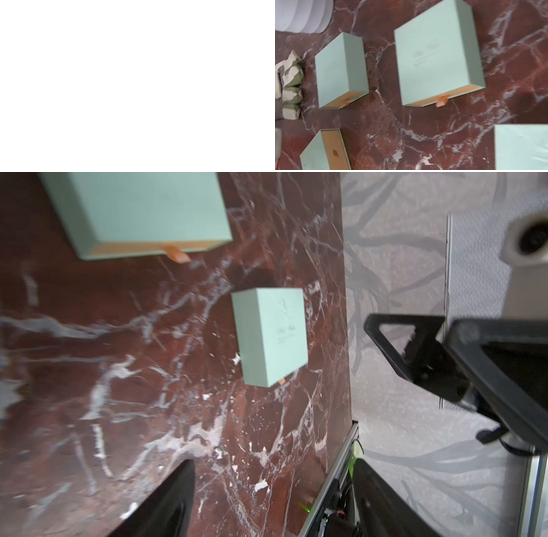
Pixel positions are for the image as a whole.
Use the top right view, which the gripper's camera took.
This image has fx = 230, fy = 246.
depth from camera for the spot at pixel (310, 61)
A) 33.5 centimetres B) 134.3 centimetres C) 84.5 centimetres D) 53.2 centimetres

D) 53.2 centimetres

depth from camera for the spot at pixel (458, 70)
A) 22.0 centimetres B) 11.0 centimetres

A) 22.0 centimetres

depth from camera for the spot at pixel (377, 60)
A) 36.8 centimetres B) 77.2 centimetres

A) 36.8 centimetres

